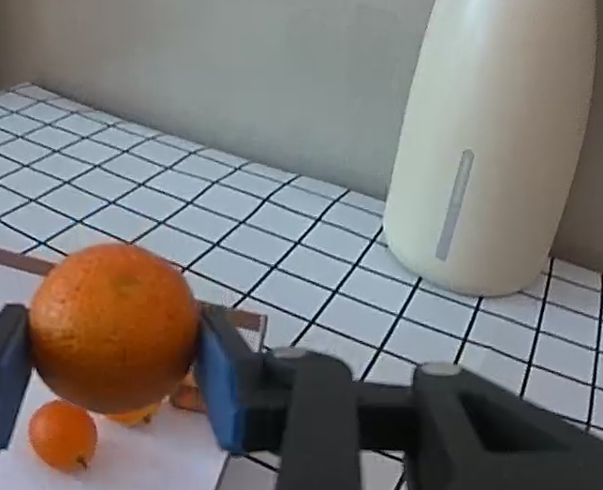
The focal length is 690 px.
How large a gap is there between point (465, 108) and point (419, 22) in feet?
0.44

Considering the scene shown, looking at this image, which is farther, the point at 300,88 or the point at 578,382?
the point at 300,88

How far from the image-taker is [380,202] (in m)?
0.60

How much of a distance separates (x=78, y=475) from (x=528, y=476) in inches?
10.76

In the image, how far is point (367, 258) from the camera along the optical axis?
51.5 centimetres

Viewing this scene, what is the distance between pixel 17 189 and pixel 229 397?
0.47m

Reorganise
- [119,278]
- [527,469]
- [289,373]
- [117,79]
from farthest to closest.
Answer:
[117,79], [119,278], [289,373], [527,469]

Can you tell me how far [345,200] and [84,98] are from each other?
0.31m

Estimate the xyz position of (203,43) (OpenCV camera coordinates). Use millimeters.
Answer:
(-87, -185, 621)

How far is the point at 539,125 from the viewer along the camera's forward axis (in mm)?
431

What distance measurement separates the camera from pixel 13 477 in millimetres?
289

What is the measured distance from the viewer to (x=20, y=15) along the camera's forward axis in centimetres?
69.0

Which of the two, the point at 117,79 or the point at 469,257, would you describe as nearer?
the point at 469,257

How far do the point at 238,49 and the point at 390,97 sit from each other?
14.7cm

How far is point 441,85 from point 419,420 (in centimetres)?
38.3

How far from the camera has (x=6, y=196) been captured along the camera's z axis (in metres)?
0.51

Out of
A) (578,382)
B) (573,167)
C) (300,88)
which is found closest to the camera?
(578,382)

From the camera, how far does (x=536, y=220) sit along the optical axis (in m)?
0.47

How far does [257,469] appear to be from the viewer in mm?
332

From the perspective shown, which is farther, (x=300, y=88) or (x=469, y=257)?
(x=300, y=88)

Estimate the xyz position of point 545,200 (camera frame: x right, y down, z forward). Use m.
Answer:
(0.170, -0.025, 0.461)

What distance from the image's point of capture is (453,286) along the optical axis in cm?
48.6

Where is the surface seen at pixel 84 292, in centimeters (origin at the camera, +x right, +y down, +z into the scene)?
(-3.9, 0.9, 12.3)
